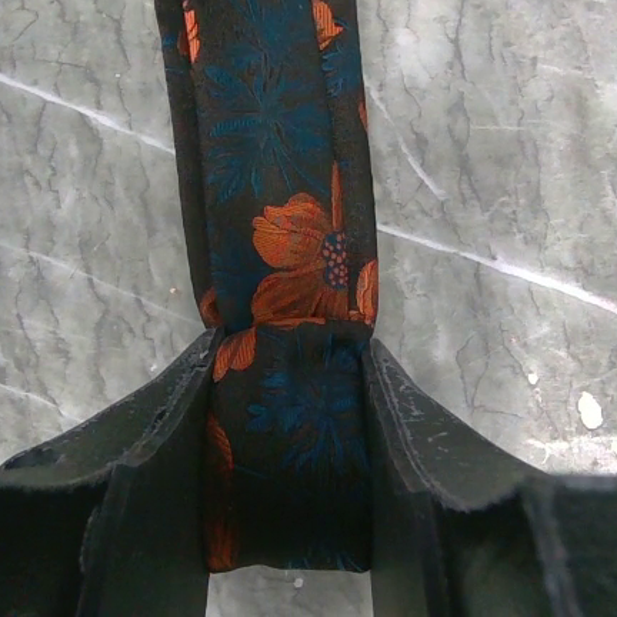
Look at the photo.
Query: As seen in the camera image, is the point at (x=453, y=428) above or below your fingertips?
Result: Below
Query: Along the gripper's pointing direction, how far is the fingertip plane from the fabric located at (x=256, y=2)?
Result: 7.1 cm
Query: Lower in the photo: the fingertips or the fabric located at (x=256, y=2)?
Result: The fingertips
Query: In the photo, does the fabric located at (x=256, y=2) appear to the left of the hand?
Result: Yes
